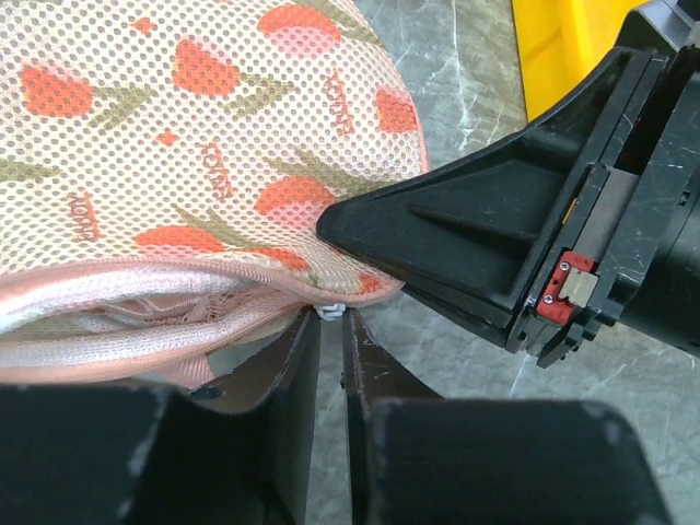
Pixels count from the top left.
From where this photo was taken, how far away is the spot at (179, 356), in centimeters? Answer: 14.0 centimeters
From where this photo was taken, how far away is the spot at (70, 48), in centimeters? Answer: 13.5 centimeters
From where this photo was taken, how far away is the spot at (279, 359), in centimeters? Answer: 9.5 centimeters
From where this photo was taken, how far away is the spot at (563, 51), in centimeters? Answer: 28.5 centimeters
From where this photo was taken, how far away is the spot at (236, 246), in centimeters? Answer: 14.4 centimeters
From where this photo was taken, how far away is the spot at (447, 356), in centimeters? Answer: 26.2 centimeters
